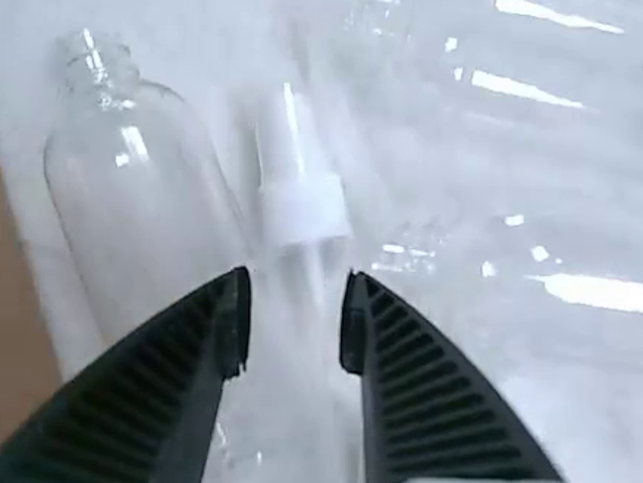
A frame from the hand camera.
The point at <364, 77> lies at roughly 18.2 cm from the camera.
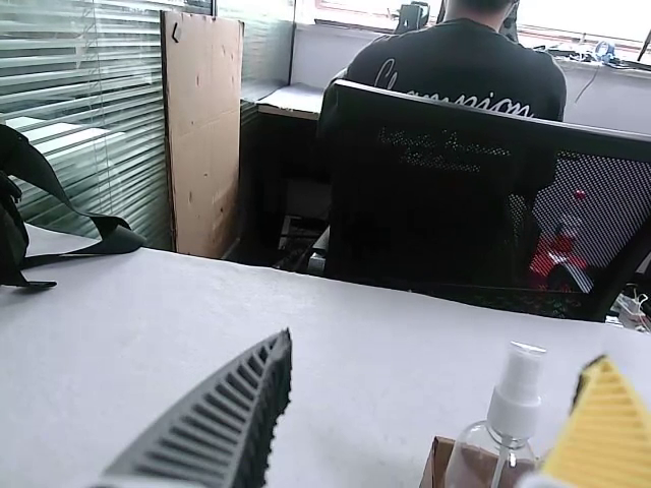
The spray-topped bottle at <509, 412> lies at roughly 21.9 cm from the camera.
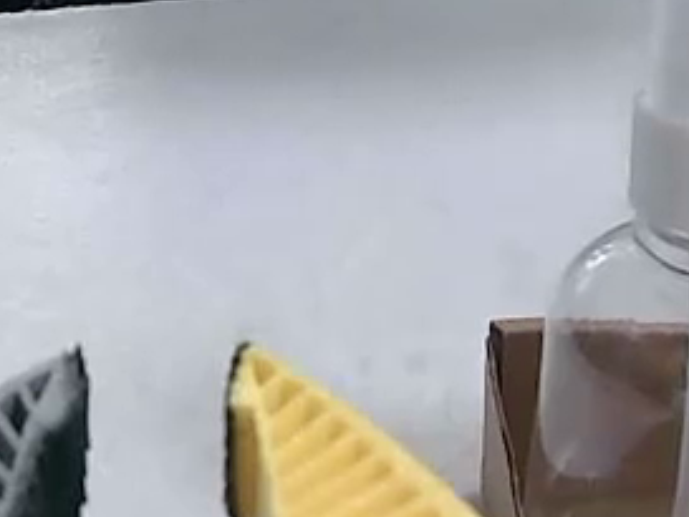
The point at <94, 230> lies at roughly 34.7 cm from the camera.
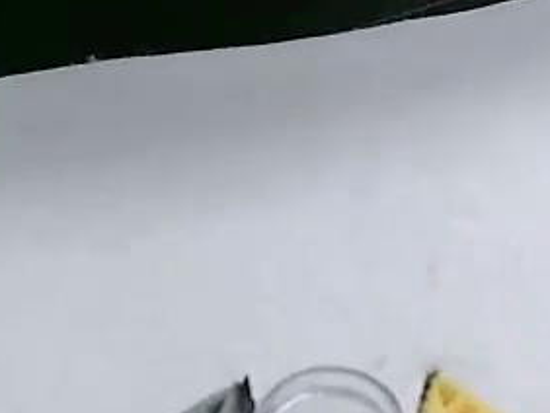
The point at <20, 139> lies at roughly 37.0 cm from the camera.
